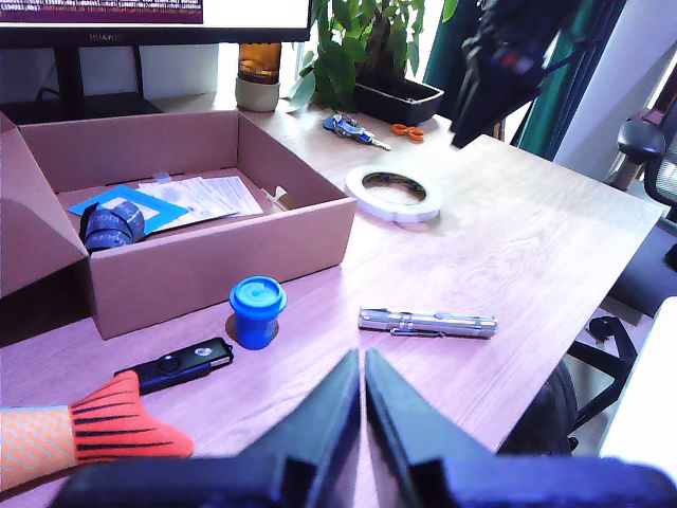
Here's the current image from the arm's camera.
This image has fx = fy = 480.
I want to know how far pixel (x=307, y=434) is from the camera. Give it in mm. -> I'd say 86mm.
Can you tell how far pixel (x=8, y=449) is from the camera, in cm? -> Pixel (x=8, y=449) sits about 21.2cm away.
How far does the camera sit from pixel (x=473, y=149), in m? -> I'd say 0.746m.
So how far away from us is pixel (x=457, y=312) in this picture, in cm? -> Close to 40.9cm.
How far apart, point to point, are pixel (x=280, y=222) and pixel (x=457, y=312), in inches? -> Around 6.7in, point to point.
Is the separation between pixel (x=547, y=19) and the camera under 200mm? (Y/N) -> N.
